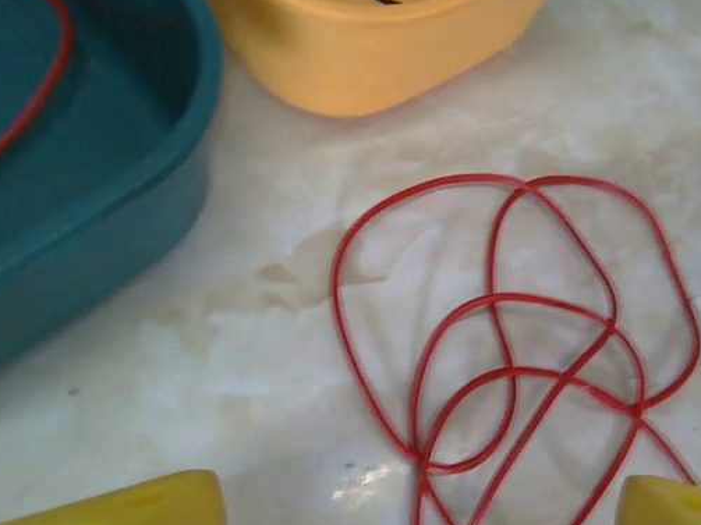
Operator: Which side of the image should the teal tray at (80, 247) move toward to become horizontally centred?
Robot: right
Operator: Pretend the robot grabs the teal tray at (80, 247) and brings it to the yellow tray at (339, 53). Does the gripper carry it left or right in the frame?
Robot: right
Operator: As the frame is displayed, does the yellow tray at (339, 53) sit down or up from the teal tray at (80, 247)?
Robot: up
